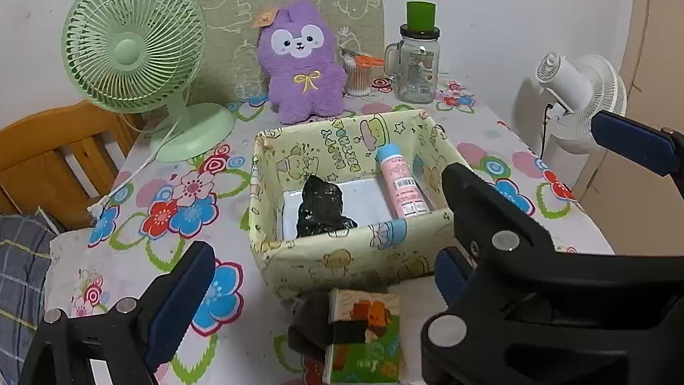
To shift the view from the purple plush toward the green desk fan, should the camera pan left or right? left
If you widened the canvas to add room next to the pink bottle at pixel <405, 197> on the side away from the purple plush, which edge would you extend, left or right? right
Suppose the green desk fan and the pink bottle at pixel <405, 197> swapped spots. In the image, which side of the pink bottle at pixel <405, 197> would the green desk fan then be on: left or right? right
If the image is covered over from the top downward, is the pink bottle at pixel <405, 197> hidden before the purple plush? no
